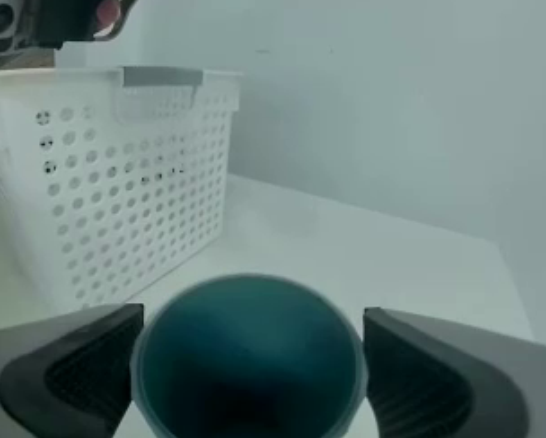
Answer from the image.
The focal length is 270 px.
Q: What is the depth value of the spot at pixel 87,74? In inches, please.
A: 5.6 inches
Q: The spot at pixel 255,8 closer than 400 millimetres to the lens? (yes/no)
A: no
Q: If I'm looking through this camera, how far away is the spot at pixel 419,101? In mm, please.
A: 458 millimetres
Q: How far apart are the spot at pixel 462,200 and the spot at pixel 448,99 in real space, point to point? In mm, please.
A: 205 millimetres
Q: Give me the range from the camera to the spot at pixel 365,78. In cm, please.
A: 49.1 centimetres
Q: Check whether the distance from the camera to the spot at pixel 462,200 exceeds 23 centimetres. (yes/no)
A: yes
